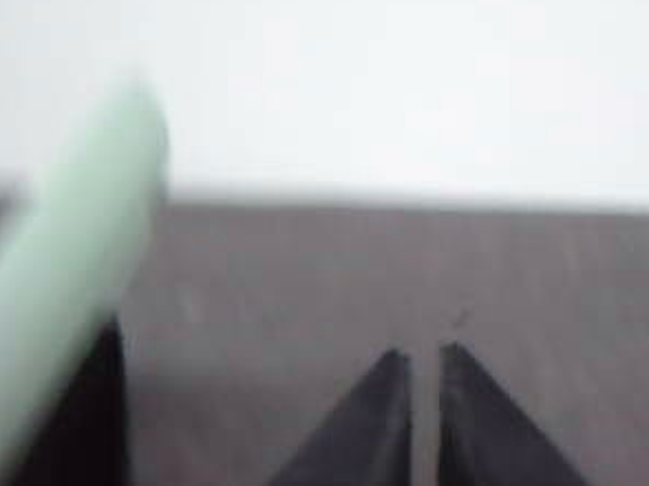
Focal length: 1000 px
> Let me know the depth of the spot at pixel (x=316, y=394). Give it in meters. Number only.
0.493
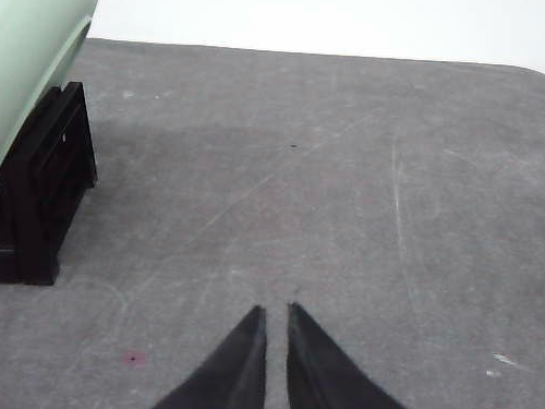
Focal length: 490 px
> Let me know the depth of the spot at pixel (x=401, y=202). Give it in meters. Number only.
0.387
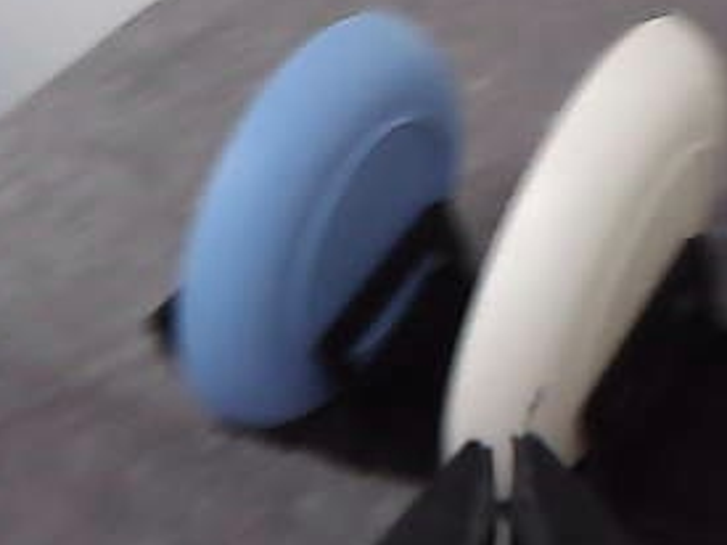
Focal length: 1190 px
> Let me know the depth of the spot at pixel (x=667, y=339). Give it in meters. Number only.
0.513
